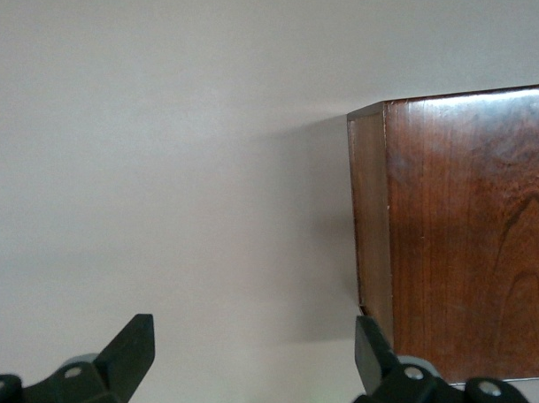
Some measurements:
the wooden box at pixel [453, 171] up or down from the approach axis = up
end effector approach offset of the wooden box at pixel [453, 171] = 0.210m
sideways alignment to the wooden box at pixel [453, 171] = right: 0.200m
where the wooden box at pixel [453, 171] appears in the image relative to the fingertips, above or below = above
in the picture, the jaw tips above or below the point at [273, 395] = above
